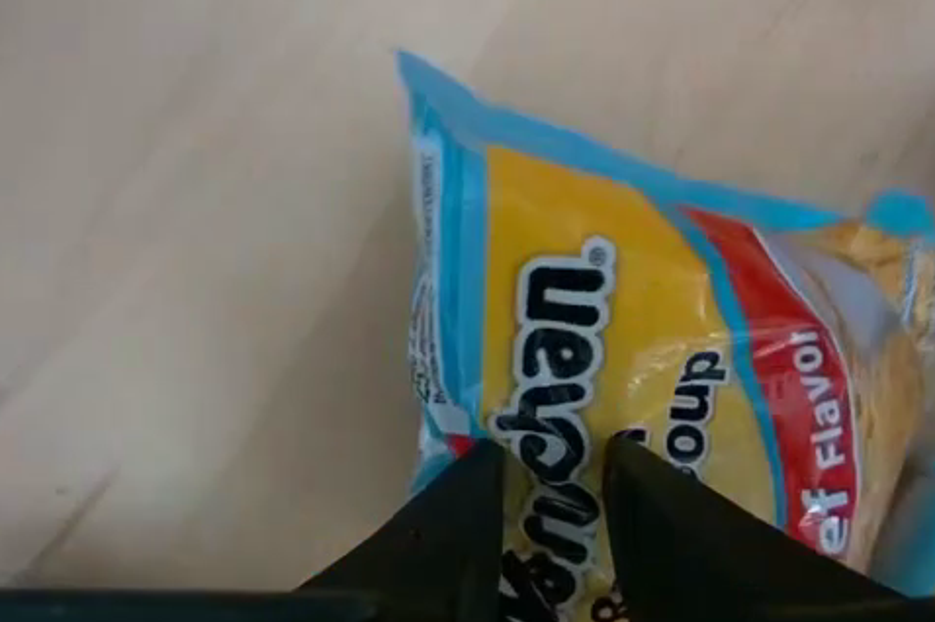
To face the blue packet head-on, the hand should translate 0.8 inches to the right and 0.7 inches up.
